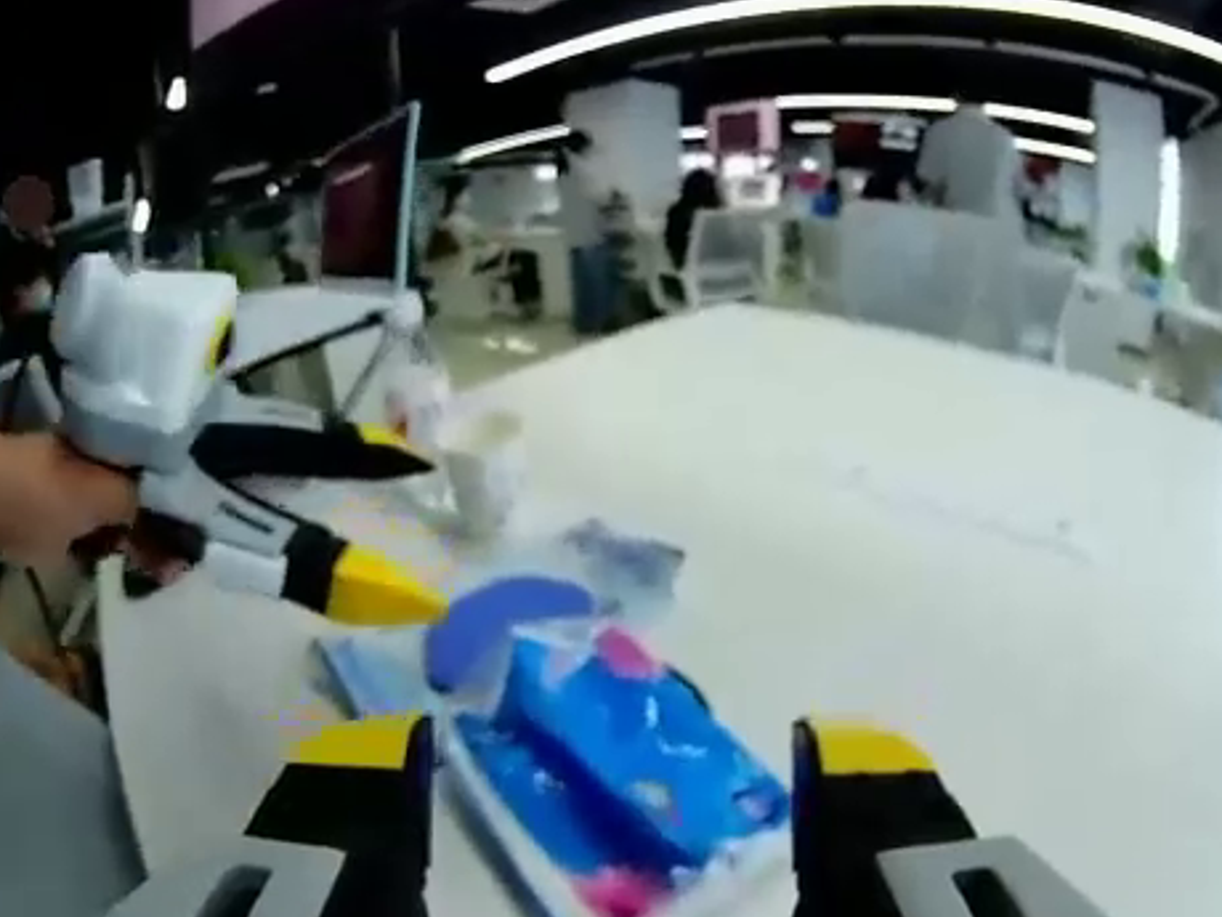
The real-world width of the cup located at (484, 458) is close to 53 millimeters.
